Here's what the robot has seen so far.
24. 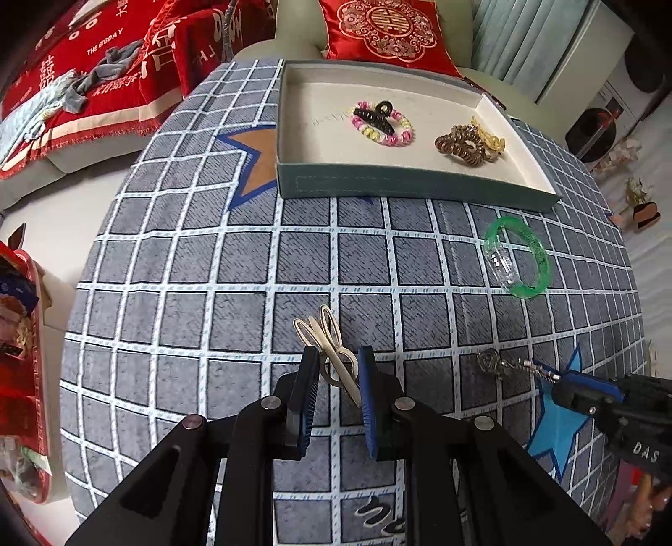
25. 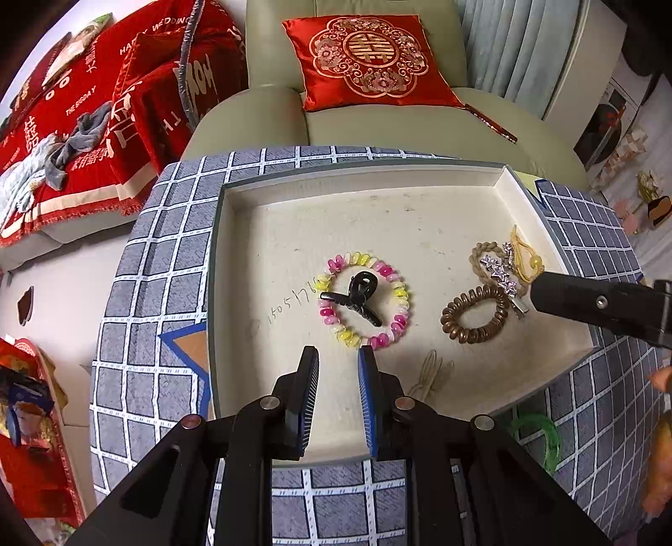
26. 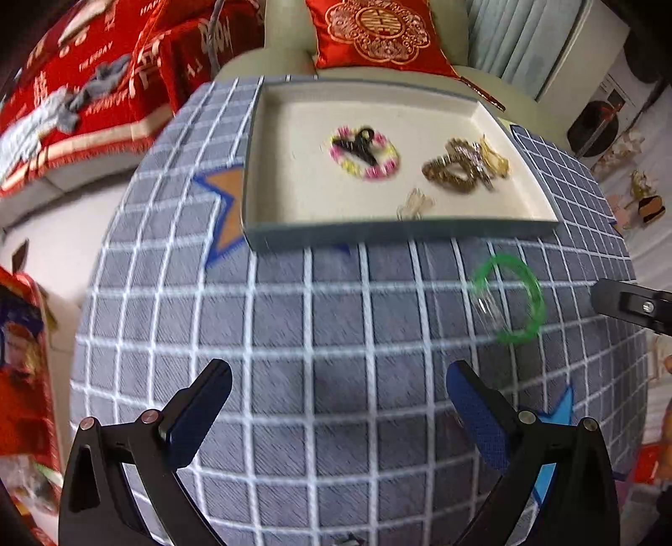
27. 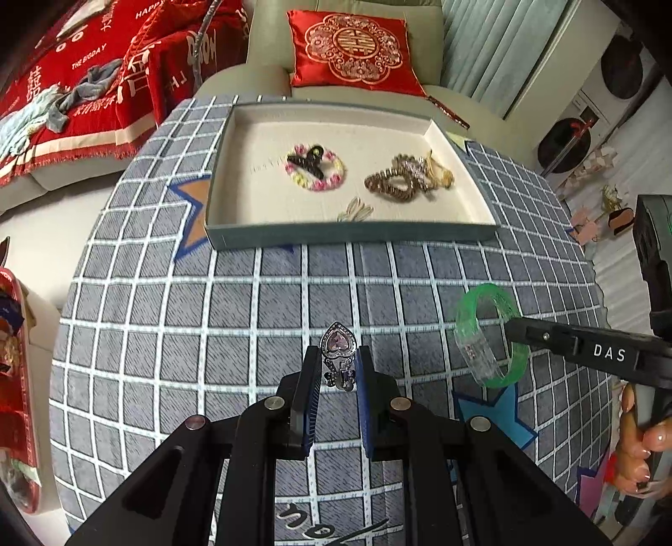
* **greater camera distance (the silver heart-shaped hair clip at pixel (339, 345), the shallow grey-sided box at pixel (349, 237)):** The shallow grey-sided box
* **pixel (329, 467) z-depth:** 15.3 centimeters
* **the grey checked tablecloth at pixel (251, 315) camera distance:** 18.9 centimeters
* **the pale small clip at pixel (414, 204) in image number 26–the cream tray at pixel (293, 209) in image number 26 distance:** 10.2 centimeters
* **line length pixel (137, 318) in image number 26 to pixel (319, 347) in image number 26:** 15.0 centimeters
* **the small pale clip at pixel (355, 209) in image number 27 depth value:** 24.4 centimeters
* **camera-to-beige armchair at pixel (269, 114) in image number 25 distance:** 42.5 centimeters
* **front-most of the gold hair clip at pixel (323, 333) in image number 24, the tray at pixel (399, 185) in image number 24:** The gold hair clip
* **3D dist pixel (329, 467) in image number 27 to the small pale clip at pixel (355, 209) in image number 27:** 22.5 centimeters
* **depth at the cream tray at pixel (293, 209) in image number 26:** 19.7 centimeters
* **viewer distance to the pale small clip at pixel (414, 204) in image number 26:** 20.9 centimeters
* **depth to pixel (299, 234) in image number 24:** 17.2 centimeters
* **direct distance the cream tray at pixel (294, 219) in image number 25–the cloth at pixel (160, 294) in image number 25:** 13.8 centimeters
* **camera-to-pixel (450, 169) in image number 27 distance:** 30.8 centimeters
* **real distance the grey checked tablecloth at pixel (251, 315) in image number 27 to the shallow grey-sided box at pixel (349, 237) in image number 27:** 10.5 centimeters
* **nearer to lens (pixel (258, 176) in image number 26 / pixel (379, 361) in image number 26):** Pixel (379, 361) in image number 26
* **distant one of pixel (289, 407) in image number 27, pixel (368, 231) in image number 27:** Pixel (368, 231) in image number 27
